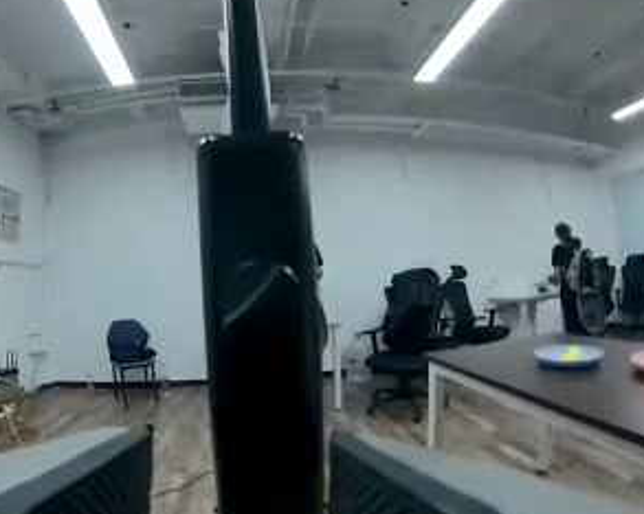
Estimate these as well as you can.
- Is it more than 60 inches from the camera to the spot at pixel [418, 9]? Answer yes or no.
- yes
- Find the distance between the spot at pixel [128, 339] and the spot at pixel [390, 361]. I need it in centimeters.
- 248.9 centimeters
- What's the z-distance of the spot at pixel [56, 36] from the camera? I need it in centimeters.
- 195.9 centimeters
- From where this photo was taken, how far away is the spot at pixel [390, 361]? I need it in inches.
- 110.4 inches
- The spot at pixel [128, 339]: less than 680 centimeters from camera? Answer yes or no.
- yes
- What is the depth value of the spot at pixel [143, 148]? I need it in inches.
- 132.3 inches
